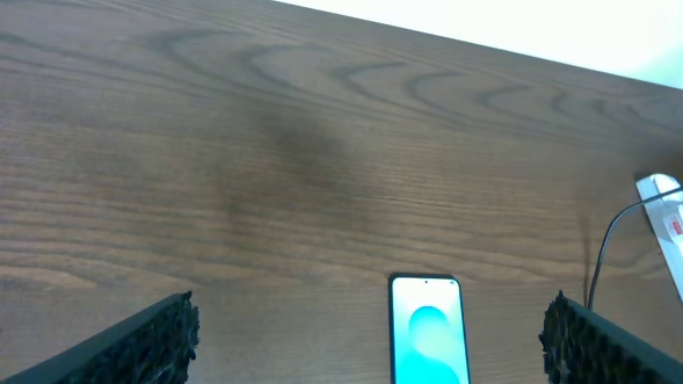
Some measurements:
By how much, and which way, is the phone seen at (426, 305) off to the side of the gripper (centimeters)? Round it. Answer: 5 cm right.
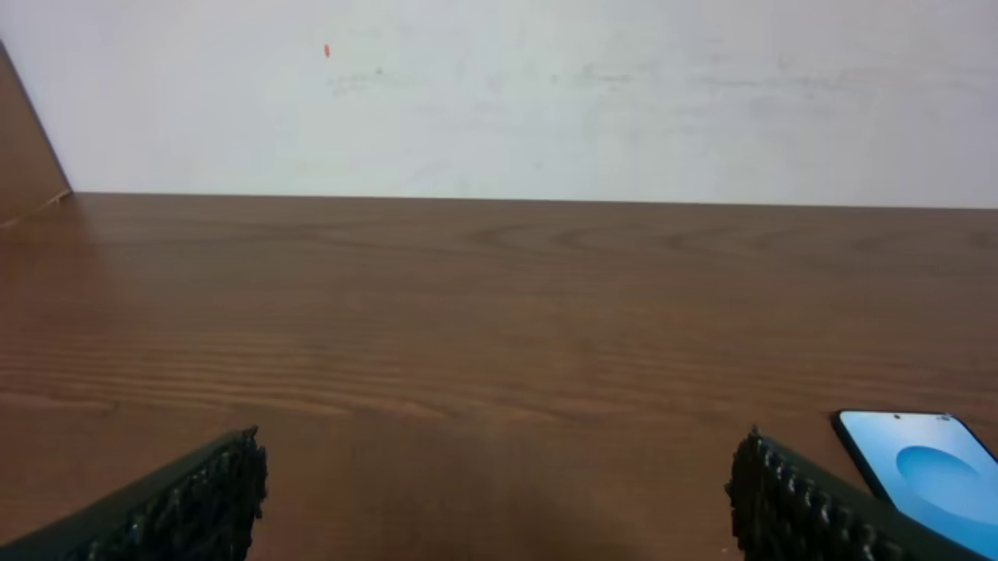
By how much, and which way, is the phone seen at (927, 465) off to the side of the gripper (centimeters)? Round it. Answer: 24 cm right.
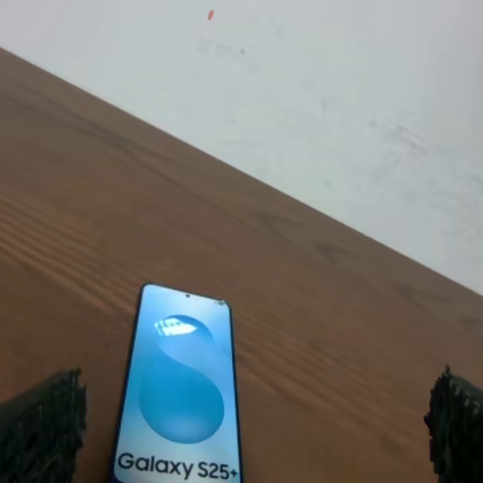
By how much, and which way, is the phone seen at (179, 420) off to the side of the gripper (centimeters)? Round it. Answer: 5 cm left.
